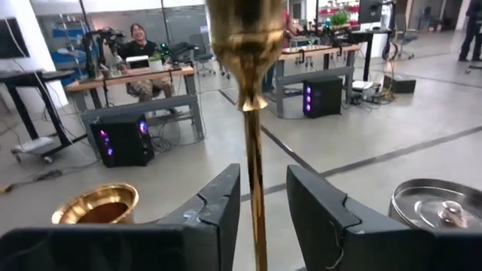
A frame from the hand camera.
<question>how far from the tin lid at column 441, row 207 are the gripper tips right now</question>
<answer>163 mm</answer>
